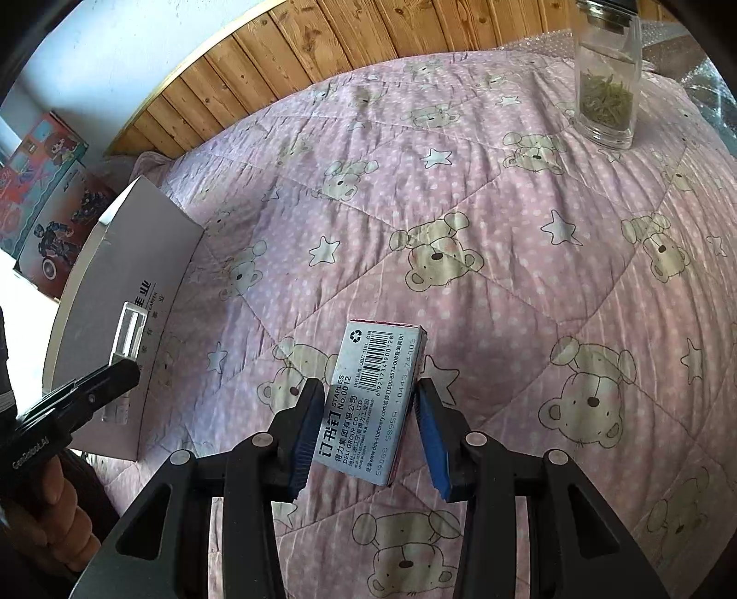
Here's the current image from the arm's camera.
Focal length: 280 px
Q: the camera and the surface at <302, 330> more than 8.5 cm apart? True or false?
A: true
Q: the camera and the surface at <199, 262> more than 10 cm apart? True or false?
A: true
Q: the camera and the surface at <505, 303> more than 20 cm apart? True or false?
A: false
